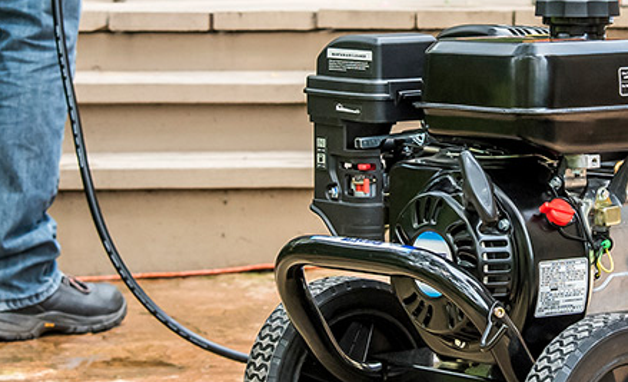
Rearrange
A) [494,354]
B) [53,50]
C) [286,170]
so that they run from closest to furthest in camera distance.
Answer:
[494,354] → [53,50] → [286,170]

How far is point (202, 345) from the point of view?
2601mm

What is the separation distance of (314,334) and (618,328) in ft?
1.26

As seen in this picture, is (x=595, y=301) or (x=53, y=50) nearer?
(x=595, y=301)

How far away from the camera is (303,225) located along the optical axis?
12.2 feet

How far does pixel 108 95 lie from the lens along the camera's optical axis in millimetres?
3778

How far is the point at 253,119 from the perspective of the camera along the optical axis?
12.7ft

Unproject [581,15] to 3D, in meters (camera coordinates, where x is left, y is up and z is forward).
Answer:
(-0.33, 0.21, 1.95)

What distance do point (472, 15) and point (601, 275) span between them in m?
2.11

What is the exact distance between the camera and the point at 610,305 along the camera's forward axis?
201cm

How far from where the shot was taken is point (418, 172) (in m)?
2.02

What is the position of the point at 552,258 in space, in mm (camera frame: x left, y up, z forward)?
(-286, -80, 1930)

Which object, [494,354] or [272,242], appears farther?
[272,242]

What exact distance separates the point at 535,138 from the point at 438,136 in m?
0.19

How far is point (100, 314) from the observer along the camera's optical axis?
3.14 metres

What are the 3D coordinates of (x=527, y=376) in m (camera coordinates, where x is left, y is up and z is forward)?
(-0.25, -0.21, 1.87)

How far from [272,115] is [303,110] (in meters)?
0.08

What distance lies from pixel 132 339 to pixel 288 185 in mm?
737

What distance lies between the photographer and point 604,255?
6.48ft

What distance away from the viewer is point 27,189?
304 centimetres

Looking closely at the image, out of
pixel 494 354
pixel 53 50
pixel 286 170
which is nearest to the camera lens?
pixel 494 354

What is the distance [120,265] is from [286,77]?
4.58ft
